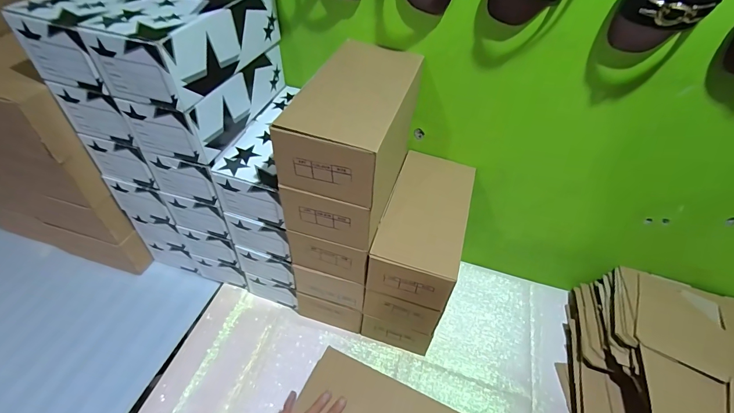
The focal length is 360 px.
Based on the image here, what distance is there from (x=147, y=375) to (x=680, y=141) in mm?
1015

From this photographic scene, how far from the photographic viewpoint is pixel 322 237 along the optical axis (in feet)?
1.869

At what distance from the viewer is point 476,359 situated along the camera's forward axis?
76.6cm

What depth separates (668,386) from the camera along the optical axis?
59.4cm

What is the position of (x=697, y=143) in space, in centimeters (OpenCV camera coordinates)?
(51.3, -9.8, 56.8)

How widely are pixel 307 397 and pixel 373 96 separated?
510 millimetres

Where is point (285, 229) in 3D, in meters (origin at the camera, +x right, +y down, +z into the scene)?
(-0.136, 0.038, 0.600)

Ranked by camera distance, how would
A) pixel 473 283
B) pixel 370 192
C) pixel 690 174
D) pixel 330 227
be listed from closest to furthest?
pixel 370 192
pixel 330 227
pixel 690 174
pixel 473 283

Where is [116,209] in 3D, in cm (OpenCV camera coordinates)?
(-49.8, 0.5, 71.5)

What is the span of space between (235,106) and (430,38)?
0.330 m

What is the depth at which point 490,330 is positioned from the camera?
0.810 metres

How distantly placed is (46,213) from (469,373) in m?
0.945

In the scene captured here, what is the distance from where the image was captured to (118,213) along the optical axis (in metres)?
0.723

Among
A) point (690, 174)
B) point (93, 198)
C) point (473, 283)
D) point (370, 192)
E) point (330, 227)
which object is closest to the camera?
point (370, 192)

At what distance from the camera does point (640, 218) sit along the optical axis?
694mm

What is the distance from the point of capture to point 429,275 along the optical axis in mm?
558

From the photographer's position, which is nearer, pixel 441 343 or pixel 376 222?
pixel 376 222

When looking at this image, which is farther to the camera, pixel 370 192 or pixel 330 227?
pixel 330 227

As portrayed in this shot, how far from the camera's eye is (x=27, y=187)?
0.707 metres

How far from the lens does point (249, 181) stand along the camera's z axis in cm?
54.7

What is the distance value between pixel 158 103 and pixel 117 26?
96 millimetres

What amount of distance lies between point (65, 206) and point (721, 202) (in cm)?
122.0

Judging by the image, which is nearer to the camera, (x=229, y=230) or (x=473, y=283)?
(x=229, y=230)
